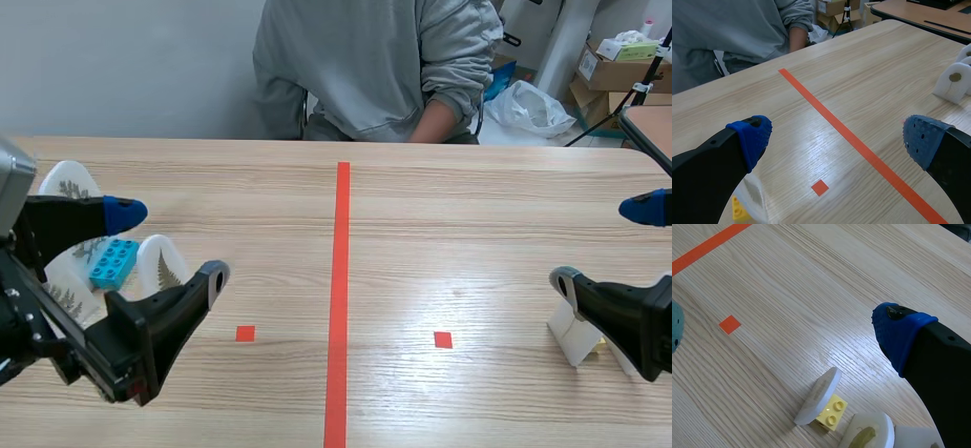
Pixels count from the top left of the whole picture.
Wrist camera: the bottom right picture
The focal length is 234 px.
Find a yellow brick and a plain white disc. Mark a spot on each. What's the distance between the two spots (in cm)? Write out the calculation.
Yellow brick: at (831, 412), depth ≈ 23.8 cm
Plain white disc: at (817, 397), depth ≈ 20.1 cm
Difference in the image plane ≈ 3.5 cm
Depth difference = 23.8 - 20.1 = 3.7 cm
Total distance = sqrt(difference in the image plane^2 + depth difference^2) = sqrt(3.5^2 + 3.7^2) = 5.1 cm
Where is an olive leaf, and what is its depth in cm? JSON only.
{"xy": [867, 438], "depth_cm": 19.7}
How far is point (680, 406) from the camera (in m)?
0.24
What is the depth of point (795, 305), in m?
0.31
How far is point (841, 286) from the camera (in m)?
0.34
